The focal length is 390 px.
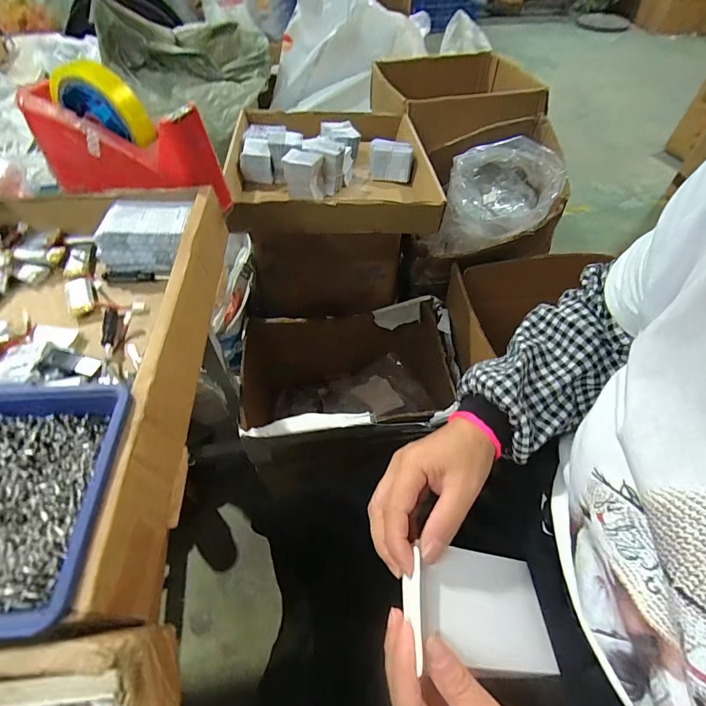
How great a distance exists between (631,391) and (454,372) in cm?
61.1

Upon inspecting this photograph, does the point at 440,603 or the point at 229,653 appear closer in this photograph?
the point at 440,603

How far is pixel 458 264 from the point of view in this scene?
76.2 cm

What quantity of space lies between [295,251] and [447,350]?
1.203 ft

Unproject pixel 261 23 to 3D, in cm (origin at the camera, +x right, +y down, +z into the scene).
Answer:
(-48.6, -174.9, 207.5)

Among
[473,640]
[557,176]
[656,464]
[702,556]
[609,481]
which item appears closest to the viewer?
[702,556]

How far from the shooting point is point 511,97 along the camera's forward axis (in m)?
0.892

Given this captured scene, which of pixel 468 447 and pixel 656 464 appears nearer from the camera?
pixel 656 464

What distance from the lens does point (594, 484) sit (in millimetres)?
221

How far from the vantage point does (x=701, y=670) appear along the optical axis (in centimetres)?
15.3

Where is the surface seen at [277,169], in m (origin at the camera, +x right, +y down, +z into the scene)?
(-0.143, -0.346, 0.739)

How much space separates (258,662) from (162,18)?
215.8cm

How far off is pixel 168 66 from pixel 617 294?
1.319 meters

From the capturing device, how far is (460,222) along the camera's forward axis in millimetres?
797

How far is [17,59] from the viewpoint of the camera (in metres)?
1.528

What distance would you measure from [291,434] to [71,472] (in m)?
0.474

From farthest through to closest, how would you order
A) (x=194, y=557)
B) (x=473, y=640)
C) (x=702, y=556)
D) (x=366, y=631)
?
(x=194, y=557) → (x=366, y=631) → (x=473, y=640) → (x=702, y=556)

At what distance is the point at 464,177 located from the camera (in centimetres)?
78.0

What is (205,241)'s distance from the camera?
0.351 meters

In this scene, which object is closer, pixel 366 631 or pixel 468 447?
pixel 468 447

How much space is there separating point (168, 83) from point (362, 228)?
92.4 centimetres

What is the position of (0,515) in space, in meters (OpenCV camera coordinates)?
(-0.189, 0.087, 0.209)

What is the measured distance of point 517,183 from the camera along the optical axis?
0.828 m
